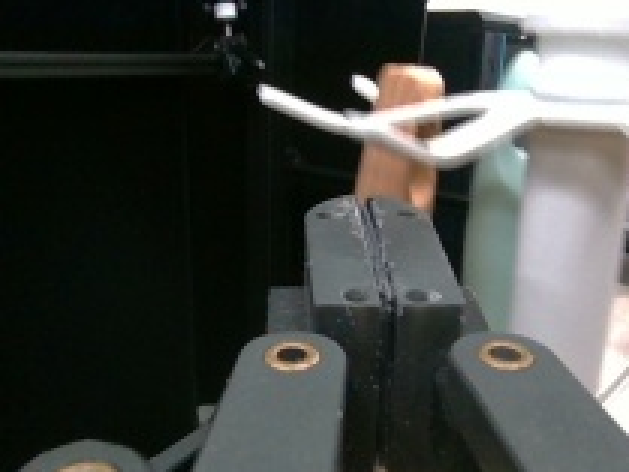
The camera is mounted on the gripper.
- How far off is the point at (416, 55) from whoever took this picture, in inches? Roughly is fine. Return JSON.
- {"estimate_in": 49}
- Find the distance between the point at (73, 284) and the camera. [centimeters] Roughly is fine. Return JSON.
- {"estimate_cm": 120}
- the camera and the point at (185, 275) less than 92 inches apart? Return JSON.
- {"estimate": true}
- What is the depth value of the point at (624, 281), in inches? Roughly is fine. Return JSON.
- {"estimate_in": 125}
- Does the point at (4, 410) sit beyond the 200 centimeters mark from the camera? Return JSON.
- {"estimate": false}
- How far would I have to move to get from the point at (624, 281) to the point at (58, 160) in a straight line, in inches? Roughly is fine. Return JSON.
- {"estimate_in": 113}
